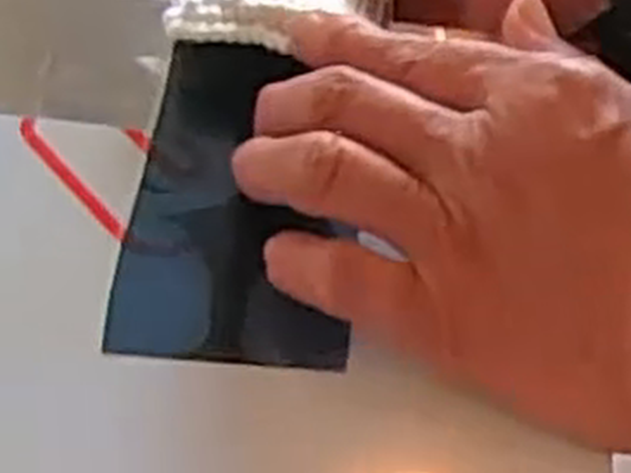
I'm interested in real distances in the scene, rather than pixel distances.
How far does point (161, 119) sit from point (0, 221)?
0.175 ft

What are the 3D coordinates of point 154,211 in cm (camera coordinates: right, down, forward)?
(-4.2, -0.6, 33.9)

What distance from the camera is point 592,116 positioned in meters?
0.291

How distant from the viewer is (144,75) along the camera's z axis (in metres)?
0.375

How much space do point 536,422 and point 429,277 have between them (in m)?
0.043

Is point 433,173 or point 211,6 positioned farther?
point 211,6

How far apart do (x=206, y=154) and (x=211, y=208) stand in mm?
26

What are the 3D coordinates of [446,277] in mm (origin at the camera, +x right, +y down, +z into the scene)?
(30, 9, 293)

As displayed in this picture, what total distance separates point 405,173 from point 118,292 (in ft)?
0.261

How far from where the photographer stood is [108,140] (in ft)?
1.164

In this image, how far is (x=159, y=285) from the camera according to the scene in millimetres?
324

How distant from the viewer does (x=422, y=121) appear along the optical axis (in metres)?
0.302

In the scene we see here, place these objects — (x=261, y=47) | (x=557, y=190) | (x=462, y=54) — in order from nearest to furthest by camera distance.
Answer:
(x=557, y=190)
(x=462, y=54)
(x=261, y=47)

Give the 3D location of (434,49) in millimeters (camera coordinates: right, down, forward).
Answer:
(30, -47, 324)

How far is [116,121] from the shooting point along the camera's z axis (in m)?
0.363

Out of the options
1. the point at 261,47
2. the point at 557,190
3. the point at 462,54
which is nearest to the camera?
the point at 557,190

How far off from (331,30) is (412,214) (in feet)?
0.230

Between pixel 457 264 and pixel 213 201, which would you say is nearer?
pixel 457 264

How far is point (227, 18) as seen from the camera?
35.9 centimetres

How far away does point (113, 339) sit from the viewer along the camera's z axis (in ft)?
1.029

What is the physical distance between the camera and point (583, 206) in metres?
0.282

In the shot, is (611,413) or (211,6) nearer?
(611,413)

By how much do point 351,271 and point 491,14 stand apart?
136 mm
